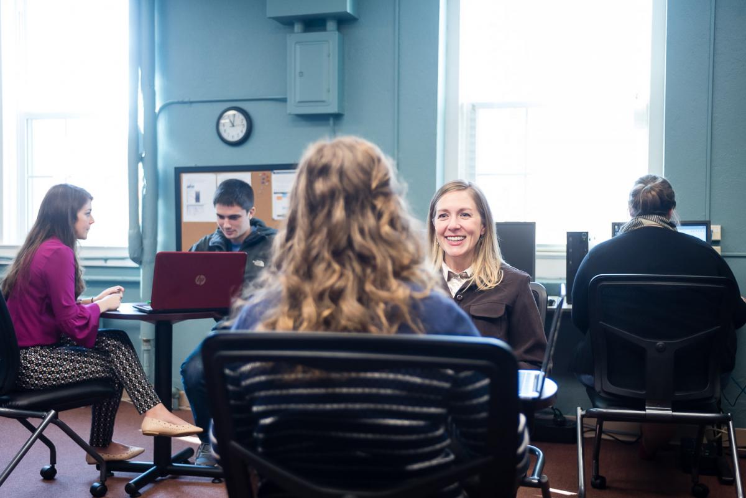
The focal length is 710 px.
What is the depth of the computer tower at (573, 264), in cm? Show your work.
Edges: (571, 231), (570, 304)
Physical size ≈ 37.1 cm
Size in pixels = √((571 - 570)² + (304 - 231)²) = 73 px
Depth = focal length × physical size / size in pixels = 710 × 37.1 / 73 = 360.8 cm
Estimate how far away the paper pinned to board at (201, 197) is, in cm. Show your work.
Edges: (200, 172), (200, 222)
Physical size ≈ 30.7 cm
Size in pixels = 222 - 172 = 50 px
Depth = focal length × physical size / size in pixels = 710 × 30.7 / 50 = 435.9 cm
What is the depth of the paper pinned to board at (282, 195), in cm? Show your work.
Edges: (283, 169), (283, 219)
Physical size ≈ 29.7 cm
Size in pixels = 219 - 169 = 50 px
Depth = focal length × physical size / size in pixels = 710 × 29.7 / 50 = 421.7 cm
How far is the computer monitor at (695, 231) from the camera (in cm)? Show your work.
Edges: (676, 226), (711, 241)
Physical size ≈ 18.6 cm
Size in pixels = √((711 - 676)² + (241 - 226)²) = 38 px
Depth = focal length × physical size / size in pixels = 710 × 18.6 / 38 = 347.5 cm
